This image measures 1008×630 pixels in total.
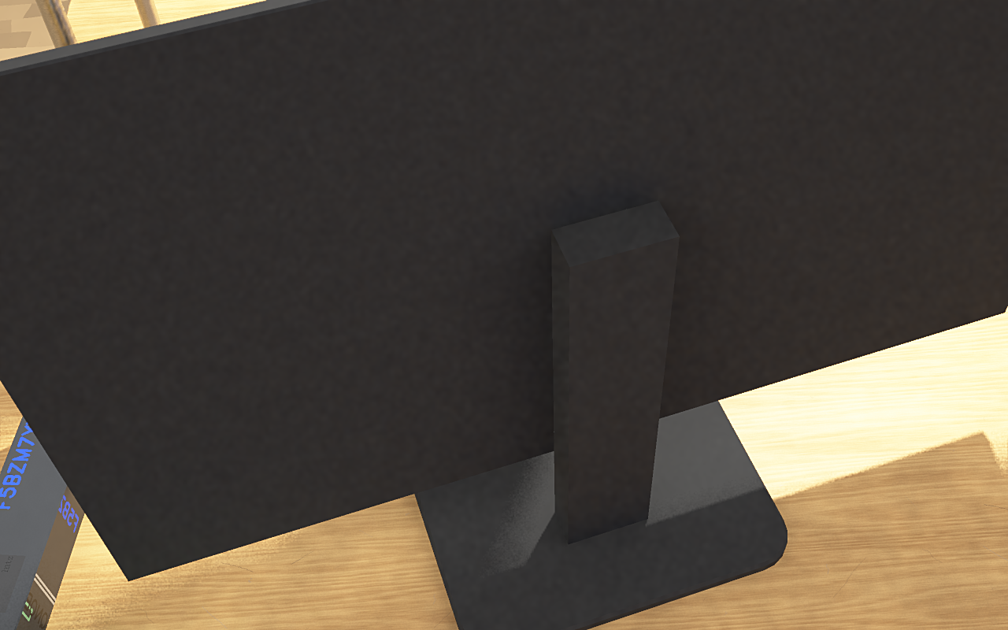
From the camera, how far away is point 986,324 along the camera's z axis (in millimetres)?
866

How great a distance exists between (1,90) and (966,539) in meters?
0.626

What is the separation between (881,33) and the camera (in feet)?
1.757

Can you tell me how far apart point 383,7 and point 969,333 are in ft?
1.918

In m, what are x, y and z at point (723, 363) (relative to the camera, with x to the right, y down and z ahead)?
(0.131, 0.029, 0.704)

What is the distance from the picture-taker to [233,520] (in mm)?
662

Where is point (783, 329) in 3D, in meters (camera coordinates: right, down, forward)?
(0.165, 0.009, 0.697)

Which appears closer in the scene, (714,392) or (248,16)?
(248,16)

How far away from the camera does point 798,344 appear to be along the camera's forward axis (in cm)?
71.5

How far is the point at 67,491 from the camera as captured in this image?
0.768 m

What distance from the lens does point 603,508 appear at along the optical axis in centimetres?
73.5

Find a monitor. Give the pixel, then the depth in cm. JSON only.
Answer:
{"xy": [483, 268], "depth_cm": 56.9}

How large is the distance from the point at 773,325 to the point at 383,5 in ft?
1.132

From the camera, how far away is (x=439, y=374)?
24.45 inches

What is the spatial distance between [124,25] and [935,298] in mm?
792

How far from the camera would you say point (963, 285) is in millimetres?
726

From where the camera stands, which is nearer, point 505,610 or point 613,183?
point 613,183
